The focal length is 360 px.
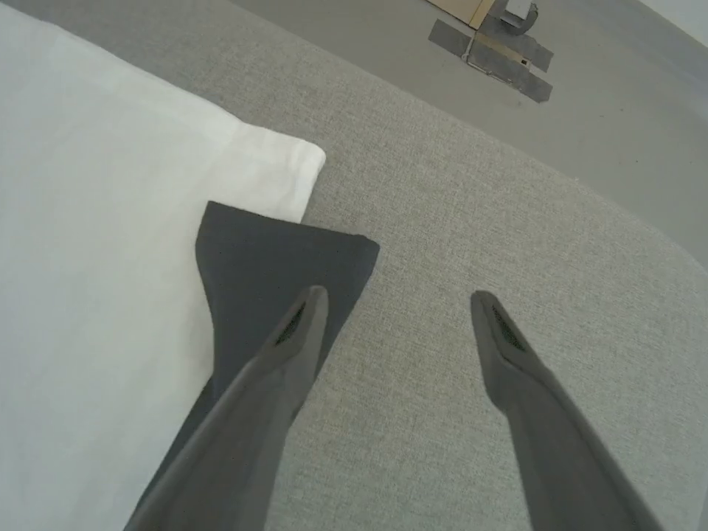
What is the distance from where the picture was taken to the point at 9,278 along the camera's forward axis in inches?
6.84

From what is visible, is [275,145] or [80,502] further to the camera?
[275,145]

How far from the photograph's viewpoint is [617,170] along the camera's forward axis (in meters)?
0.697

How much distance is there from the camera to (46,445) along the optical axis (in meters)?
0.161

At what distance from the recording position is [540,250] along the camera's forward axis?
0.224m

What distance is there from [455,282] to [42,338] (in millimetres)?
205

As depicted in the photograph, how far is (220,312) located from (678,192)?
0.953m

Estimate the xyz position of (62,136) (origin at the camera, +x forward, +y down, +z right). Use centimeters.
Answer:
(19.0, -6.5, -14.8)

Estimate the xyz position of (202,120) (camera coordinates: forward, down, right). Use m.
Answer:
(0.205, -0.080, -0.083)

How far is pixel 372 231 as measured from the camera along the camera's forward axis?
0.681ft

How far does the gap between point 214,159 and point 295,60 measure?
8.8cm

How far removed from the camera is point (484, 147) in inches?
9.47

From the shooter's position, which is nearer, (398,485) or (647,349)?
(398,485)

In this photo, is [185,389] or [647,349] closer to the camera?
[185,389]

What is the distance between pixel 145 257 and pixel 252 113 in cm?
9.9

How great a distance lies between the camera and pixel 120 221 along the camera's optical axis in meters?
0.186

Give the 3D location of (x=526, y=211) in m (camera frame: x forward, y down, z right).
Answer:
(0.231, -0.036, 0.114)

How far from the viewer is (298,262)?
0.636 feet

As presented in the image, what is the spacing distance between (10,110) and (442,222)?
0.772 ft

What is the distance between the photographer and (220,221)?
19.2cm

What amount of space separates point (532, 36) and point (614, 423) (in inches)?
30.89
